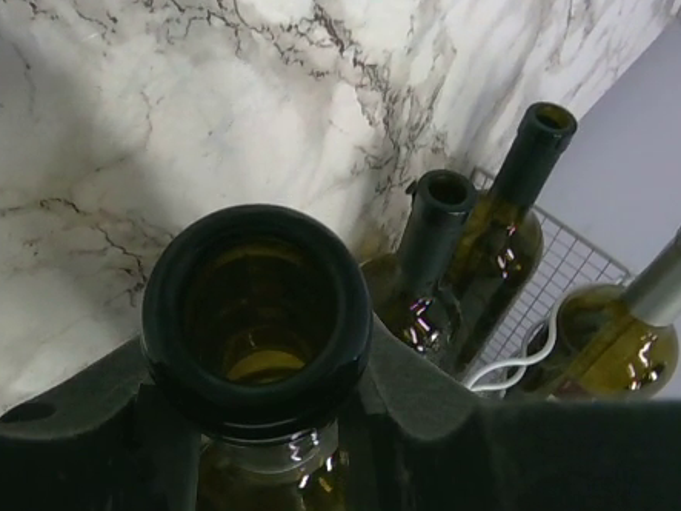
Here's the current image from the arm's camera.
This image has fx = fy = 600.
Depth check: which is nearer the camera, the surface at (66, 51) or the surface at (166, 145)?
surface at (66, 51)
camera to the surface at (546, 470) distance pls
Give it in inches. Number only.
1.3
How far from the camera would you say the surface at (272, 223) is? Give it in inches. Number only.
4.0
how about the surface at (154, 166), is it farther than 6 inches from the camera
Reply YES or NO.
YES.
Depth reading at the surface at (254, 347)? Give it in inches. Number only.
5.2
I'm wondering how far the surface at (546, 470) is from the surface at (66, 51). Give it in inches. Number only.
5.8
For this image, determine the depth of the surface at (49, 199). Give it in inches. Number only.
6.7
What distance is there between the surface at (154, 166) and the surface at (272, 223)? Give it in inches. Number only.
4.3
